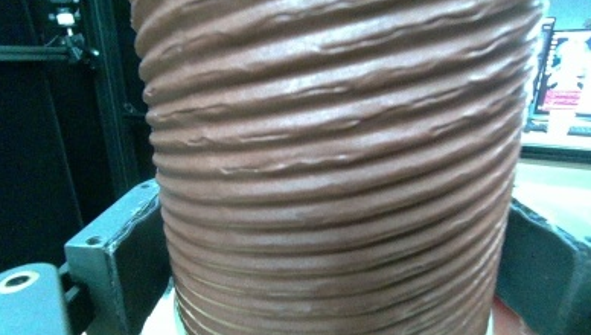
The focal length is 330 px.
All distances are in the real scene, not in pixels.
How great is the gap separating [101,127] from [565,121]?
1828 mm

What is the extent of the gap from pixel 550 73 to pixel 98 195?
1.969 metres

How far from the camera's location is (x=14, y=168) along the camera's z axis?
992 mm

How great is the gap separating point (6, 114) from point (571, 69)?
2106 mm

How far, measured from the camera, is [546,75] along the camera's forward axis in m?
1.466

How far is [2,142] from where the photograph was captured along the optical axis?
0.958 meters

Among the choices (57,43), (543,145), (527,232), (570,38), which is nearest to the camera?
(527,232)

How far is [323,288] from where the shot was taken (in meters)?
0.052

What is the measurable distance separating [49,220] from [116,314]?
1314mm

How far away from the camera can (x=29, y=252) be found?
1053 mm

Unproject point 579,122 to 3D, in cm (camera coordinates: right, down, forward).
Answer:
(119.4, -18.9, 138.0)

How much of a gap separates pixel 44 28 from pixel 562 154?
1.559m

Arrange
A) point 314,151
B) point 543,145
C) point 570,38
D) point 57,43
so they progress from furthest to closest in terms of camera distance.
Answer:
point 570,38
point 57,43
point 543,145
point 314,151

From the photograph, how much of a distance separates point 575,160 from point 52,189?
159.8cm

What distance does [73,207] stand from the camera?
1182 millimetres

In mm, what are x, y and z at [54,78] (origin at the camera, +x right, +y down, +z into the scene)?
(-776, -287, 1062)

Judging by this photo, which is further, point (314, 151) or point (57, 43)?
point (57, 43)

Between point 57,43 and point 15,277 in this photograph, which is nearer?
point 15,277

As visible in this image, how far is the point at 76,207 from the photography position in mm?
1195

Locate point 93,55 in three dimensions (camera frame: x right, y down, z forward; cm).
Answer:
(-66.6, -37.0, 109.2)

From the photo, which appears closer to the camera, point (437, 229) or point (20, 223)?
point (437, 229)

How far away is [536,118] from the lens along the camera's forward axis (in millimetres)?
1474

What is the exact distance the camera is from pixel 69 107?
1122 mm
